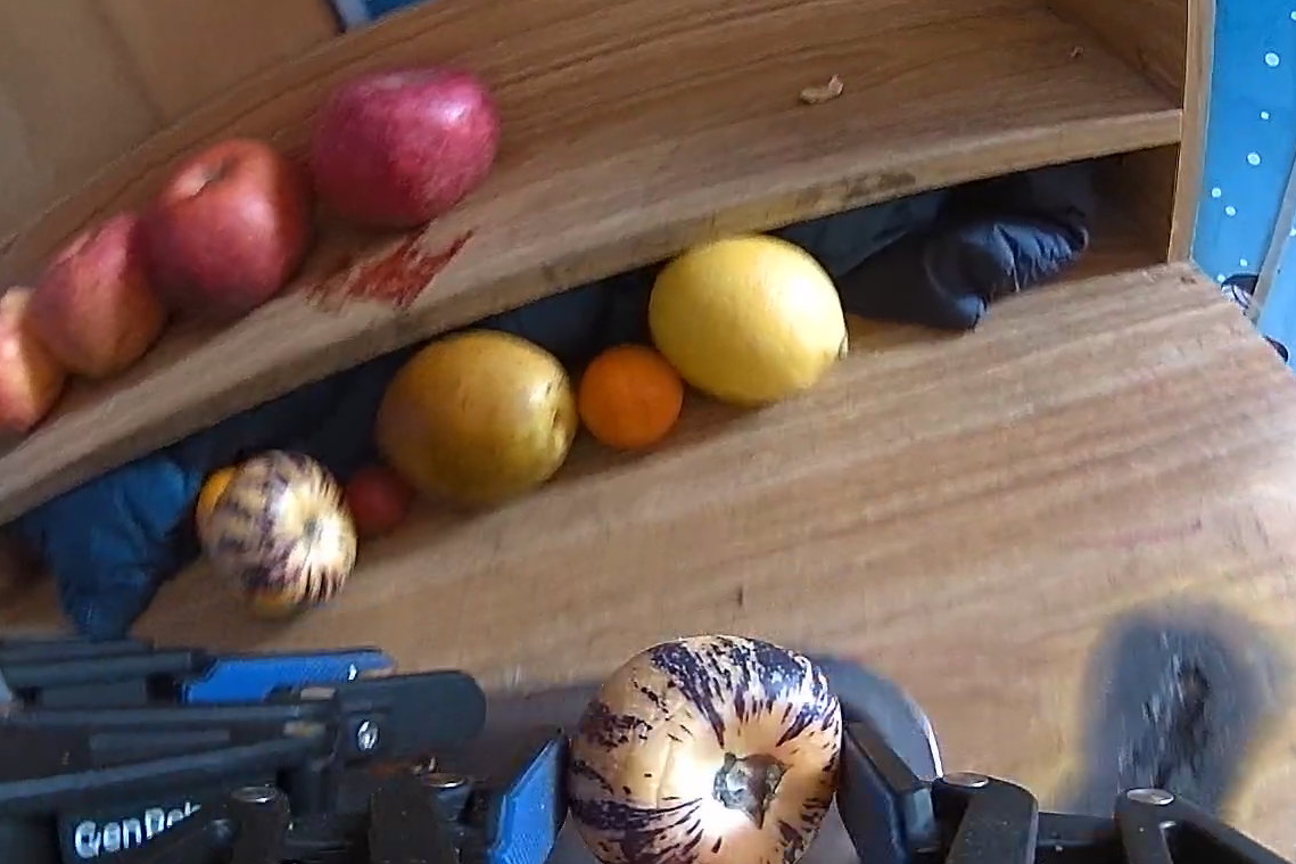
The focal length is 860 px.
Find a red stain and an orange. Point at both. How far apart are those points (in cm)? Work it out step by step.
Red stain: at (393, 277), depth ≈ 27.2 cm
Orange: at (633, 389), depth ≈ 27.0 cm
Offset in the image plane ≈ 9.5 cm
Depth offset = 27.2 - 27.0 = 0.2 cm
Total distance = sqrt(offset in the image plane^2 + depth offset^2) = sqrt(9.5^2 + 0.2^2) = 9.5 cm
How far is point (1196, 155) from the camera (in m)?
0.247
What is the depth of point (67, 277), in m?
0.253
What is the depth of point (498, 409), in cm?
25.6
